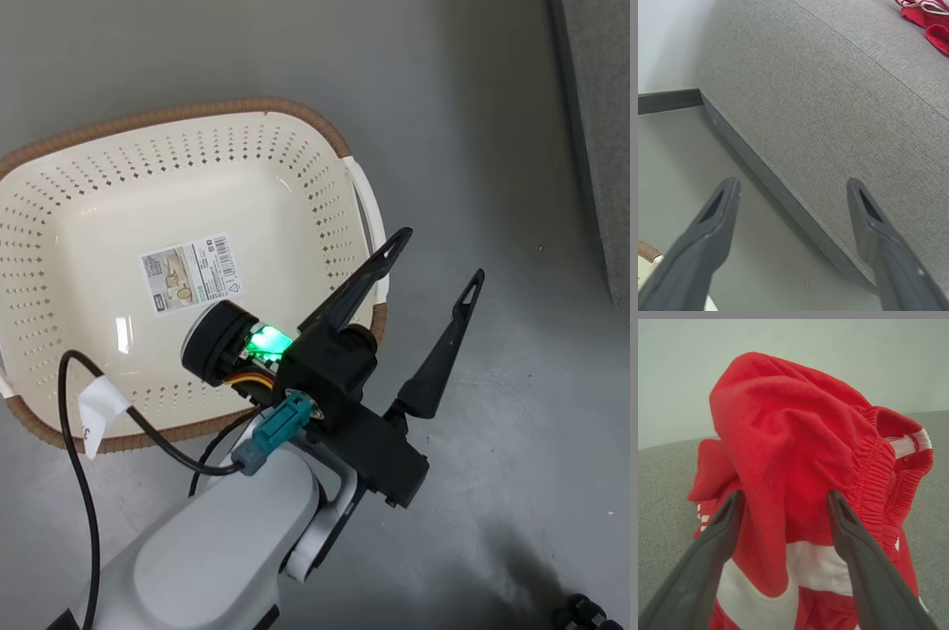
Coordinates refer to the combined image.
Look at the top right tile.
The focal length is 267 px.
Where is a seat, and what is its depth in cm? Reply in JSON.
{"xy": [878, 105], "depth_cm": 30.4}
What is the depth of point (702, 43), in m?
0.454
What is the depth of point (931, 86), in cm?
29.7
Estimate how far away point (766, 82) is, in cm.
38.3
